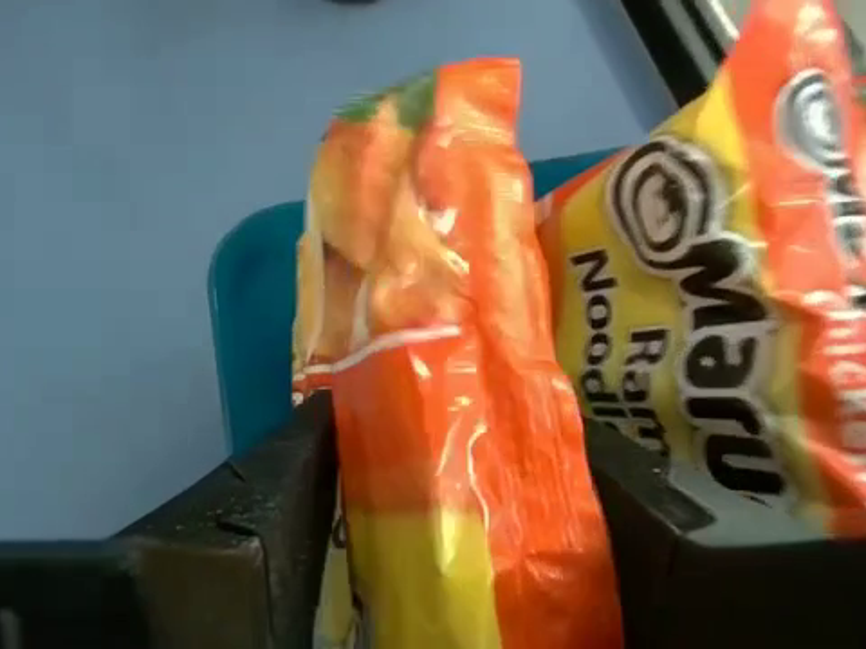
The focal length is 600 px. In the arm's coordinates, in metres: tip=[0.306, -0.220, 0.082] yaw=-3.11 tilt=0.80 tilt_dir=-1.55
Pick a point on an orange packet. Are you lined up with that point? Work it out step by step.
Orange packet: pixel (442, 361)
Where the gripper would land if it went straight down: (443, 428)
Gap right in the image ≈ -0.003 m
Gap up in the image ≈ -0.001 m
Image right, in the arm's axes = (cos(yaw), sin(yaw)) = (cos(-3.11), sin(-3.11)) = (-1.000, -0.032)
Image up, in the arm's axes = (-sin(yaw), cos(yaw)) = (0.032, -1.000)
Move = gap right · image right + gap up · image up = -0.003 · (-1.000, -0.032) + (-0.001) · (0.032, -1.000) = (0.003, 0.001) m
Target = tip + move = (0.306, -0.220) + (0.003, 0.001) = (0.309, -0.219) m
Distance to move = √(0.003² + 0.001²) = 0.003 m
Lined up (within 0.02 m)? 0.003 < 0.02, so yes
